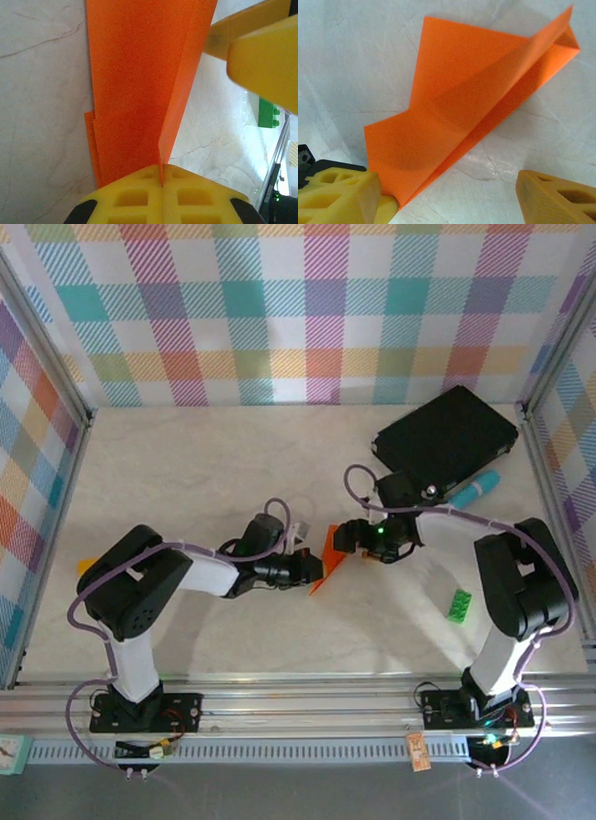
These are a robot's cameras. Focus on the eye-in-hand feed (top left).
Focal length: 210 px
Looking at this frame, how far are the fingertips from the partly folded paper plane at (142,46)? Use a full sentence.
Measured from the fingertips, the partly folded paper plane at (142,46) is 61 mm away.
